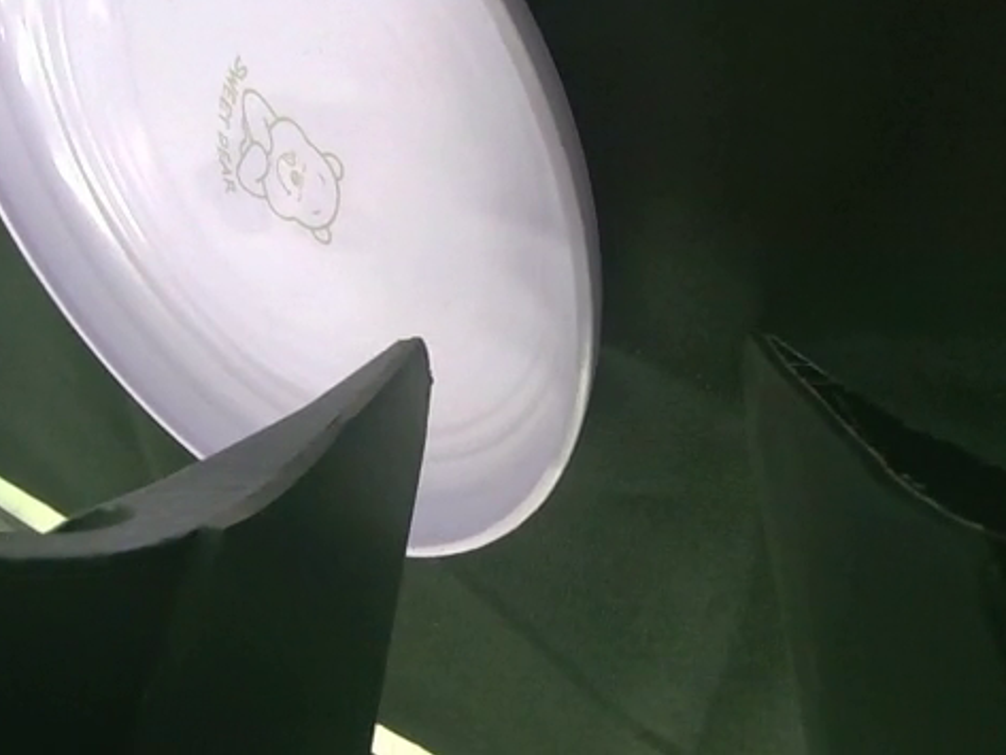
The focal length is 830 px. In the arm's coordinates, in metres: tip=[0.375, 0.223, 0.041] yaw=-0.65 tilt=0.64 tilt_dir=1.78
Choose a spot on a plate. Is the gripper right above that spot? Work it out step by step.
Plate: at (245, 73)
Spot straight below the gripper: (602, 339)
Error right in the picture ≈ -0.104 m
Error up in the picture ≈ 0.034 m
Picture right, in the arm's axes = (cos(yaw), sin(yaw)) = (cos(-0.65), sin(-0.65)) = (0.796, -0.605)
Picture up, in the arm's axes = (-sin(yaw), cos(yaw)) = (0.605, 0.796)
Move = error right * picture right + error up * picture up = -0.104 * (0.796, -0.605) + 0.034 * (0.605, 0.796) = (-0.062, 0.090) m
Goal = tip + move = (0.375, 0.223) + (-0.062, 0.090) = (0.313, 0.313) m
Distance to move = sqrt((-0.062)^2 + 0.090^2) = 0.109 m
Lined up (within 0.02 m)? 0.109 >= 0.02, so no
